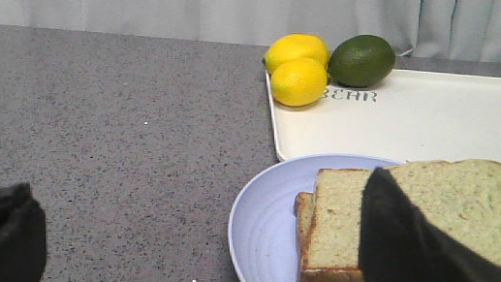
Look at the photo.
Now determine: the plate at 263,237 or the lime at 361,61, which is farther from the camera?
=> the lime
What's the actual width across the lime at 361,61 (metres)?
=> 0.082 metres
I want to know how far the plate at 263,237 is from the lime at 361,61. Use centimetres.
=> 32.3 centimetres
